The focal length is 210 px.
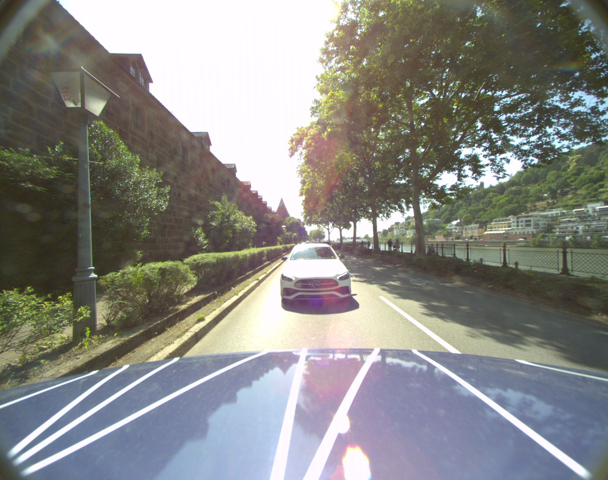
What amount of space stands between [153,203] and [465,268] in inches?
489

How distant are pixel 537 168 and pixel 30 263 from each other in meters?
22.9

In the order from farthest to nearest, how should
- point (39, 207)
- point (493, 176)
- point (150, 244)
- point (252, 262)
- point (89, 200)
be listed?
1. point (493, 176)
2. point (150, 244)
3. point (252, 262)
4. point (89, 200)
5. point (39, 207)

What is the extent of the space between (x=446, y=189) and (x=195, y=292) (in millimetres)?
26437

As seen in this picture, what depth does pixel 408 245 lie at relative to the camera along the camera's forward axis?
26845 mm

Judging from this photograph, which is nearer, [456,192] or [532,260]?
[532,260]

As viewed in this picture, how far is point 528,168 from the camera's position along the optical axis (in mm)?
13764

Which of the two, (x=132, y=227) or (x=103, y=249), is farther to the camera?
(x=132, y=227)

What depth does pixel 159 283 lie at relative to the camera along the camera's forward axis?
3568mm

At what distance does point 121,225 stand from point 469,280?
12678mm

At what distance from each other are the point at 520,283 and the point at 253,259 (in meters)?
9.14

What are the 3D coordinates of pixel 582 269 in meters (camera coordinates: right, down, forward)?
(10.15, 1.00, 7.80)

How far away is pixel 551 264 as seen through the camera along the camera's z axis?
875 centimetres

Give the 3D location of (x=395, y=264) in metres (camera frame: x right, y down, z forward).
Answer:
(6.12, 1.48, 14.49)

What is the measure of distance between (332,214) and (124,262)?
50.4 metres

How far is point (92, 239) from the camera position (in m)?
6.26

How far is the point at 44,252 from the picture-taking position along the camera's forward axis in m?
5.01

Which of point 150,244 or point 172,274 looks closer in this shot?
point 172,274

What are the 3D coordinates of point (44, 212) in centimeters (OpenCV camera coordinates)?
(-621, -71, 509)

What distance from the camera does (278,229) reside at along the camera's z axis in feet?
123

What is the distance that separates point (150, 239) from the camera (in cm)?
1084

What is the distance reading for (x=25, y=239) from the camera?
4.71m

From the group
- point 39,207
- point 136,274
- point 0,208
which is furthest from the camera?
point 39,207
